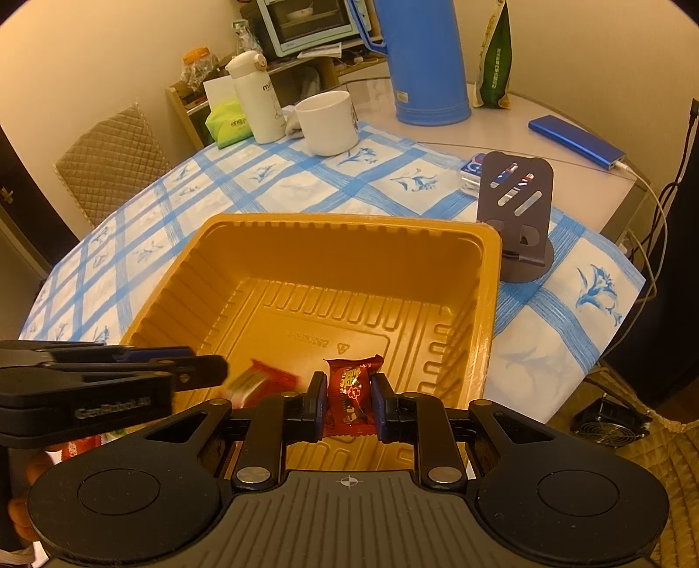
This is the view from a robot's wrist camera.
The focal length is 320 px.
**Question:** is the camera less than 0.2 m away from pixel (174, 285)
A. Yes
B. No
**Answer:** B

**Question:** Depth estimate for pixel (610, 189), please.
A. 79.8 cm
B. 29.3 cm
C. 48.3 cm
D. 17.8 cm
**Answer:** B

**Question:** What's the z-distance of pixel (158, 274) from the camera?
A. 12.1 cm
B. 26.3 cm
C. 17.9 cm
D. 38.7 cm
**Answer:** D

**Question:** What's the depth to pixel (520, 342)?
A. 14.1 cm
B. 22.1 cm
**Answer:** B

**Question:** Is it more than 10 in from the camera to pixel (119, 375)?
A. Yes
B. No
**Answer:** B

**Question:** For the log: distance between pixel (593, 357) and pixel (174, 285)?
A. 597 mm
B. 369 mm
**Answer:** B

